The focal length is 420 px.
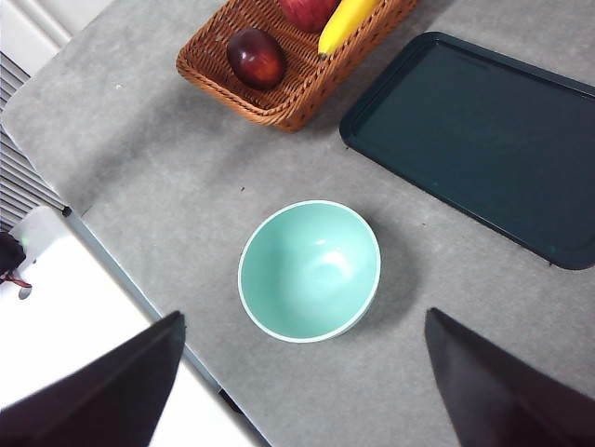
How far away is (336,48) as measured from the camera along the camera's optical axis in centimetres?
43.6

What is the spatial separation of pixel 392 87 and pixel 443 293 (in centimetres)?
23.3

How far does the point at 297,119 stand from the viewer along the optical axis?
1.480 feet

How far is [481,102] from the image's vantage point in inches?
16.25

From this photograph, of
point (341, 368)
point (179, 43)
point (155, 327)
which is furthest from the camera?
point (179, 43)

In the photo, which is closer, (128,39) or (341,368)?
(341,368)

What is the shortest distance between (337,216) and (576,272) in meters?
0.19

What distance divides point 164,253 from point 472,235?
31.5cm

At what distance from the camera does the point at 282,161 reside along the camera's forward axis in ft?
1.52

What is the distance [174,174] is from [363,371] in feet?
1.04

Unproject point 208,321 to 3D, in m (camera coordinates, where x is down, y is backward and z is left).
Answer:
(0.097, -0.408, 0.094)

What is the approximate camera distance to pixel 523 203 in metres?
0.36

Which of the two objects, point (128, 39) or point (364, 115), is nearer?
point (364, 115)

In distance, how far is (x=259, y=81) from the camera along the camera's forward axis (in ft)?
1.59

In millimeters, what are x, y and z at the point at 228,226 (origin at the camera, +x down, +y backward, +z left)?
(5, -449, 82)

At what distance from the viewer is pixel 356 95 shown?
1.545 feet

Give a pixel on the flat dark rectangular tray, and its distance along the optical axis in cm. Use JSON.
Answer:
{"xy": [483, 140], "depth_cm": 39.4}

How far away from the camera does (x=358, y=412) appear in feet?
1.09
